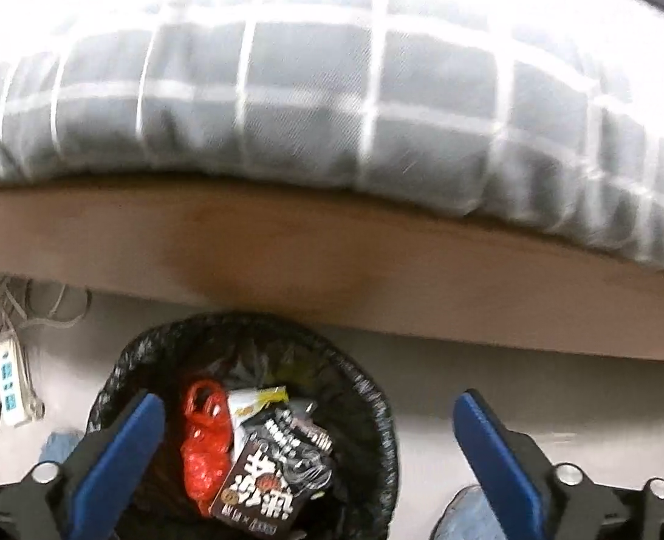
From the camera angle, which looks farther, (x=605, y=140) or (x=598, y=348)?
(x=598, y=348)

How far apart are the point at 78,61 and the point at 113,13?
31 millimetres

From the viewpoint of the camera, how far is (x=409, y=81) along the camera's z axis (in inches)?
4.86

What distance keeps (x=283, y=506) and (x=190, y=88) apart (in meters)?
0.404

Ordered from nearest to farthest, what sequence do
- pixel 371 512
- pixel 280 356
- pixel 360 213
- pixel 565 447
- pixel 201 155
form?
pixel 201 155 → pixel 360 213 → pixel 371 512 → pixel 280 356 → pixel 565 447

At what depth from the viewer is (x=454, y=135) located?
12.8 cm

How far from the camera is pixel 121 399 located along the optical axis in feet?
0.976

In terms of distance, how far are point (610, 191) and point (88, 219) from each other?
313 millimetres

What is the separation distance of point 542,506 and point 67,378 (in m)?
0.714

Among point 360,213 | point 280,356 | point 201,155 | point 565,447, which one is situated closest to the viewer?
point 201,155

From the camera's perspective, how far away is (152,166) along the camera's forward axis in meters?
0.161

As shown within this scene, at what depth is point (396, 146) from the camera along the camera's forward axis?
13.4cm

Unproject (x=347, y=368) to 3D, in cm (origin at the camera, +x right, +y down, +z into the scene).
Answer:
(1.4, 8.4, 31.5)

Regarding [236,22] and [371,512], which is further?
[371,512]

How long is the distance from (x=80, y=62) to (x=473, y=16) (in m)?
0.172

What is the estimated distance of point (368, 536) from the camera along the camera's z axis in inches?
9.52

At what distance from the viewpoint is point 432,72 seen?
12.2 cm

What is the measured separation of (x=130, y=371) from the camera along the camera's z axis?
0.303 m

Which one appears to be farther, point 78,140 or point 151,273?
point 151,273

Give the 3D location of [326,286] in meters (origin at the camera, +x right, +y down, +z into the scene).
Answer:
(-0.004, 0.012, 0.273)

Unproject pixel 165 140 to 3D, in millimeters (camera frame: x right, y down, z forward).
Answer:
(-70, -56, 141)

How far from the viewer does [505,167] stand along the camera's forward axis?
5.21 inches

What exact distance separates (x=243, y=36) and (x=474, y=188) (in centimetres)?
10.9
